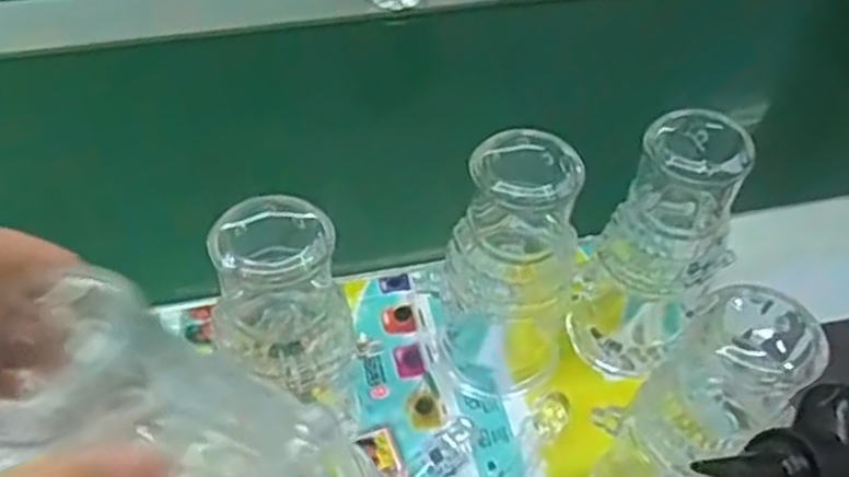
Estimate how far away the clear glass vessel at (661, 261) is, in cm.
49.4
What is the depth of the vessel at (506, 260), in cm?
47.8
